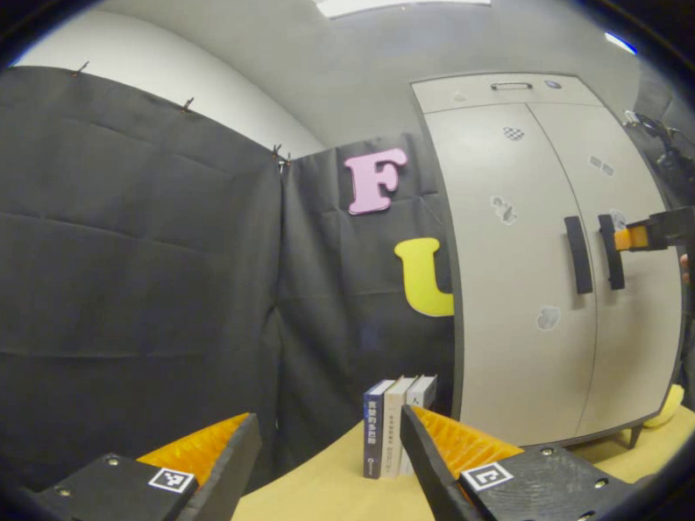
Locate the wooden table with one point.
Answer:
(329, 519)

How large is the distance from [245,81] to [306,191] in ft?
4.526

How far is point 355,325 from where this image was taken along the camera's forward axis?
3.564 feet

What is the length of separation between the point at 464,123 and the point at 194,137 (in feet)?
3.034

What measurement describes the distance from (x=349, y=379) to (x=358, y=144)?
123.4 cm

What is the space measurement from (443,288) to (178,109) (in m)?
1.277

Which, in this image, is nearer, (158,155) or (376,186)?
(158,155)

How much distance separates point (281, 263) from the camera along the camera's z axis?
120.1 cm

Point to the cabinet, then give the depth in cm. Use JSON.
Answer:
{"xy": [521, 309], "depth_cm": 42.0}

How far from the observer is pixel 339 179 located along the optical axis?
4.165ft

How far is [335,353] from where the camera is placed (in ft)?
3.568

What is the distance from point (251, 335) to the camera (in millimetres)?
968

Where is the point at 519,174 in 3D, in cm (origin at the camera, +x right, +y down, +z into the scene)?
(34.4, -19.9, 46.2)

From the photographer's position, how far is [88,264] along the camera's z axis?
0.489 metres

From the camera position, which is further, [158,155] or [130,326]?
[158,155]

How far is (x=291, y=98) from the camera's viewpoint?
6.727ft

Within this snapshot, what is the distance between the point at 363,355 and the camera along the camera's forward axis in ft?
3.449

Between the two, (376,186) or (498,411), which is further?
(376,186)

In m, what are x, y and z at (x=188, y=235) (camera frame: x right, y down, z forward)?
(-0.514, -0.103, 0.809)
